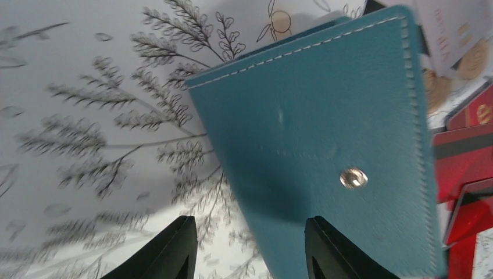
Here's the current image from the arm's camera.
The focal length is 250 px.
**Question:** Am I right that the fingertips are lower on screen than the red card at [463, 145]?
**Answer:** Yes.

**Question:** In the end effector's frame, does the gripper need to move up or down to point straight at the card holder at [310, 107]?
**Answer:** The gripper should go up.

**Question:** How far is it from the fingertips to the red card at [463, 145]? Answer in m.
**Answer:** Close to 0.170 meters.

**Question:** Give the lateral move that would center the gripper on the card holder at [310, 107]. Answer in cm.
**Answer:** Approximately 1.9 centimeters right.

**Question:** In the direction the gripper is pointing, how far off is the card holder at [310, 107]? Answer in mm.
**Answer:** 8 millimeters more.

